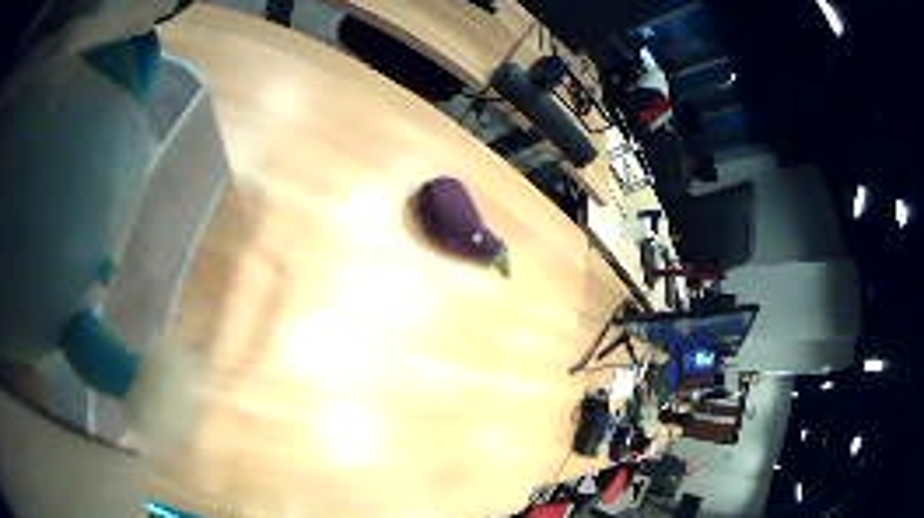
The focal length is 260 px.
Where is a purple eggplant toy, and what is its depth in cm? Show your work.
Position in the image: (449, 218)
Endpoints: (442, 246), (480, 220)
Apparent size = √((480 − 442)² + (246 − 220)²) = 46 px
Physical size ≈ 6.6 cm
Distance from the camera = focal length × physical size ÷ apparent size = 260 × 6.6 ÷ 46 = 37.3 cm
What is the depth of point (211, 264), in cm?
25.6
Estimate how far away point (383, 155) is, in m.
0.38
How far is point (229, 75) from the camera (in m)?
0.26
